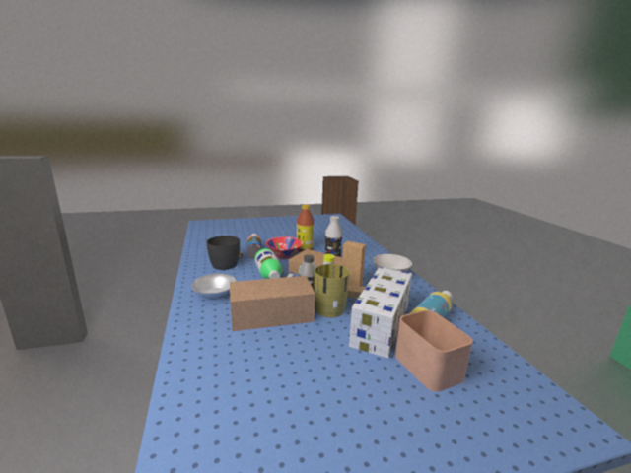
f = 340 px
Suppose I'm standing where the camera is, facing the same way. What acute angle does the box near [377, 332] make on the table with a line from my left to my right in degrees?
66
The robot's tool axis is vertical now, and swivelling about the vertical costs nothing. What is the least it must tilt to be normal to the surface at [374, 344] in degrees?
90
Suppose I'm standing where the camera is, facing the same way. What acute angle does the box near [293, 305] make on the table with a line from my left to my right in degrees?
14
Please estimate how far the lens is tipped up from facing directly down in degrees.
71
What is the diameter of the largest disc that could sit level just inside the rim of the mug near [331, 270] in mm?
87
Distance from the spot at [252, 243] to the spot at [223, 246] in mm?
151
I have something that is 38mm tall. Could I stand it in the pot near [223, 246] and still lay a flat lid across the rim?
Yes
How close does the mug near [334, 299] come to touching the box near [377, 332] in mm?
53
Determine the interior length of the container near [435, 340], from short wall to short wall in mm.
124
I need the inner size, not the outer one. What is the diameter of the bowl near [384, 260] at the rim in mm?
122
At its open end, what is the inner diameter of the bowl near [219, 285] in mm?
118
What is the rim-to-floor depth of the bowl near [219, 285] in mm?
33
